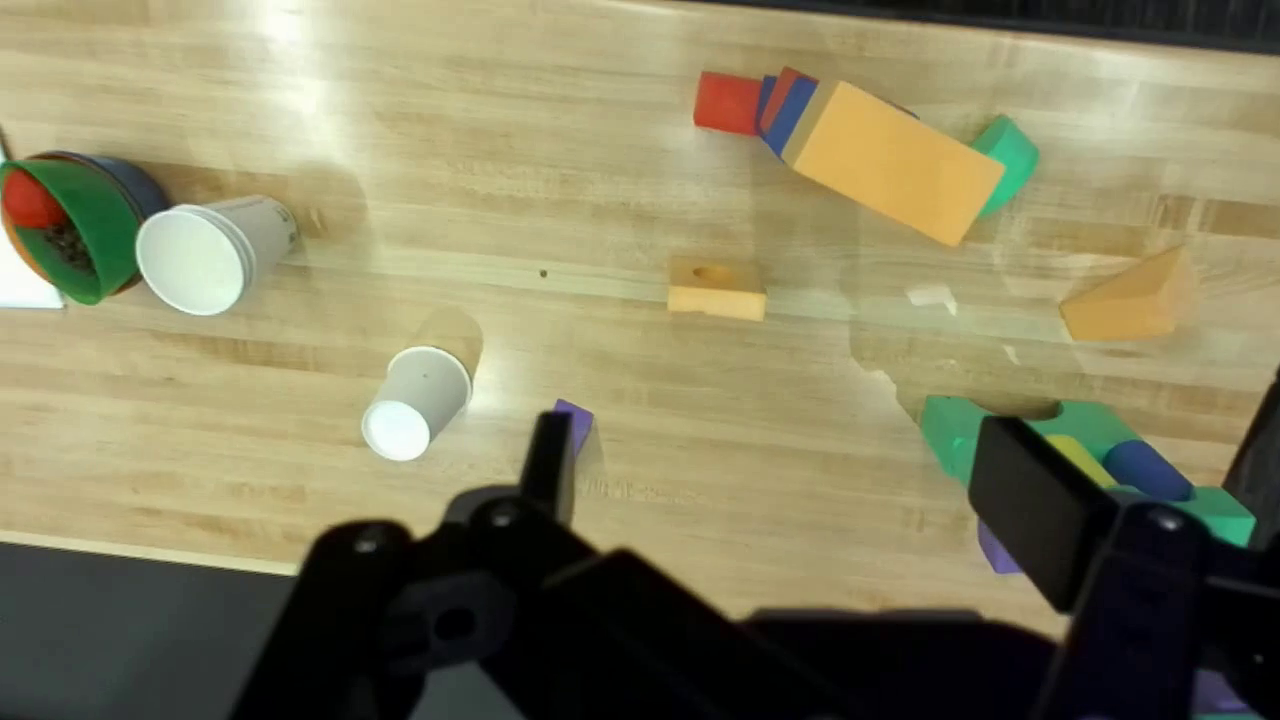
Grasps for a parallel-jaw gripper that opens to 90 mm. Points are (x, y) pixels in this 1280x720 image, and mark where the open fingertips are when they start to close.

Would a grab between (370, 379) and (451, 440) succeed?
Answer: Yes

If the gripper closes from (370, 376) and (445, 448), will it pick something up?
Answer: Yes

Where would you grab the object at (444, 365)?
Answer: [[369, 385], [450, 438]]

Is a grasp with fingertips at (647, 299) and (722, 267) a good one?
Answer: No

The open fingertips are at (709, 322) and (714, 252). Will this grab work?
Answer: Yes

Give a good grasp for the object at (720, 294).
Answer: [[709, 322], [715, 252]]

